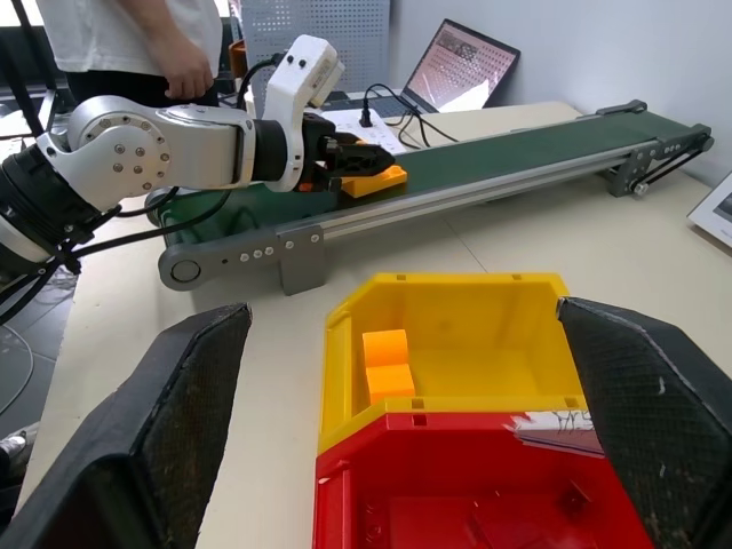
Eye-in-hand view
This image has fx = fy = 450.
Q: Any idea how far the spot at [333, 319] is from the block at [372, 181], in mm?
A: 144 millimeters
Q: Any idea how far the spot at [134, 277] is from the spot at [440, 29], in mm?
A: 1367 millimeters
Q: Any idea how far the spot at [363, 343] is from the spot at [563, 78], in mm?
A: 832 millimeters
